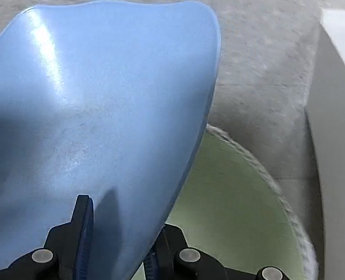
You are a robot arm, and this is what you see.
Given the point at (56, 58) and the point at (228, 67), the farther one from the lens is the point at (228, 67).
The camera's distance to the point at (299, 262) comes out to 23.4 cm.
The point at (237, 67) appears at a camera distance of 80.0 cm.
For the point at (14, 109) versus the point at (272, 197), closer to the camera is the point at (14, 109).
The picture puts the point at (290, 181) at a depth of 123.2 cm.
